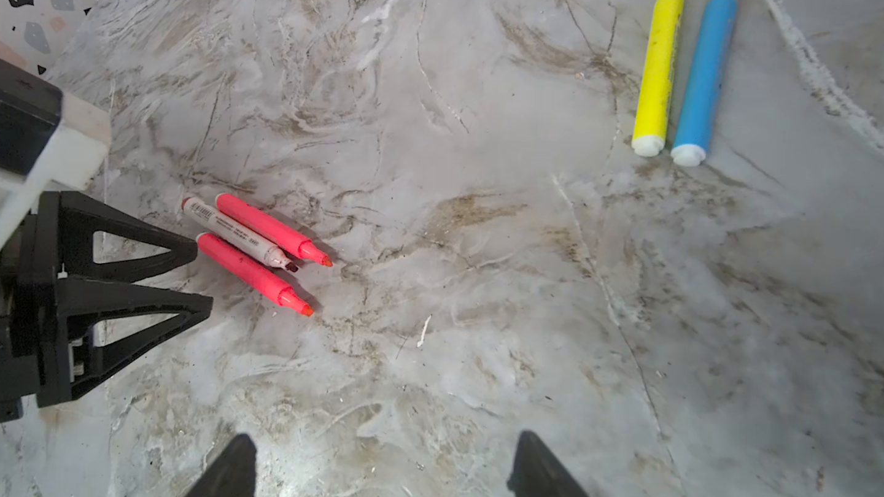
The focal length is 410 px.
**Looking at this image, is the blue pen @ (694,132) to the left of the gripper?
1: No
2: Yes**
1: No

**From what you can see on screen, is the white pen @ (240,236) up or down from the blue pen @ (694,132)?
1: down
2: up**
1: down

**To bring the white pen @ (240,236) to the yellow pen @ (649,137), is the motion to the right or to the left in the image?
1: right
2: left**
1: right

